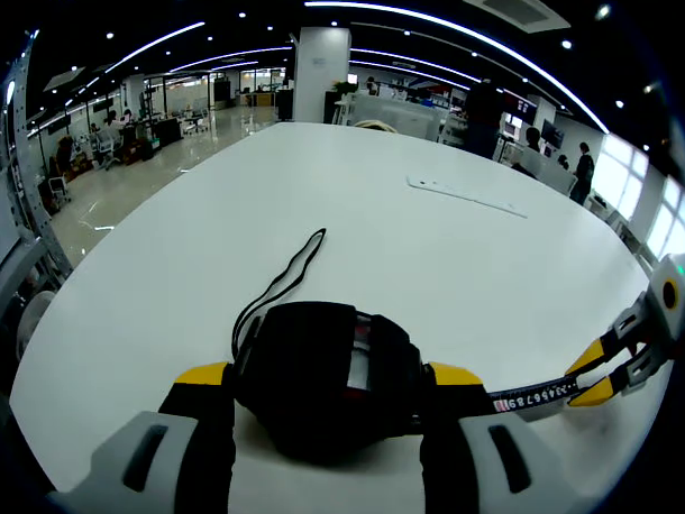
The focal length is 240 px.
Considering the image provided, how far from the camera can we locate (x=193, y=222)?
10.05 inches

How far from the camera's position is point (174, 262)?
201mm

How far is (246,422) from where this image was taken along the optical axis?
0.358 ft

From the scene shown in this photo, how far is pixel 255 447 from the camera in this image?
0.098 m

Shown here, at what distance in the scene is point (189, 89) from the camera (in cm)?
363.6

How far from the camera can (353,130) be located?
2.588 ft

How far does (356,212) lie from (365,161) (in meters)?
0.243

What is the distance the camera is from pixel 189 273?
194 mm

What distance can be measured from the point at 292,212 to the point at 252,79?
21.809ft

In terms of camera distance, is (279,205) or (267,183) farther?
(267,183)

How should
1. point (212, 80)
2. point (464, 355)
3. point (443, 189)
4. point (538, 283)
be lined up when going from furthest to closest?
point (212, 80) > point (443, 189) > point (538, 283) > point (464, 355)

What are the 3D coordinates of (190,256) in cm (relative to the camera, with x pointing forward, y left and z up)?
(21.0, 16.0, 0.0)

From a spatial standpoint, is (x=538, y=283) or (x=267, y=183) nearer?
(x=538, y=283)

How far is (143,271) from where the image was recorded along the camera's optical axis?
18.4cm

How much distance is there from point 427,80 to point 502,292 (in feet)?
21.629

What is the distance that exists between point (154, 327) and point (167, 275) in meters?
0.062

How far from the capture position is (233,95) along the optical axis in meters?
4.676

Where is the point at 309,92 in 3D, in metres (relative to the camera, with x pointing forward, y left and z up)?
(3.977, 0.671, 3.405)

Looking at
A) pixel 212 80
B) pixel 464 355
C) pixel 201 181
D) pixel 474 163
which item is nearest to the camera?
pixel 464 355

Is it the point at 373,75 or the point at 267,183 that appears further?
the point at 373,75

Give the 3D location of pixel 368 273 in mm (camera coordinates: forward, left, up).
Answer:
(222, -25, -15)

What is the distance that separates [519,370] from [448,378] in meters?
0.133

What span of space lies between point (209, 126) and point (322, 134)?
4.961m
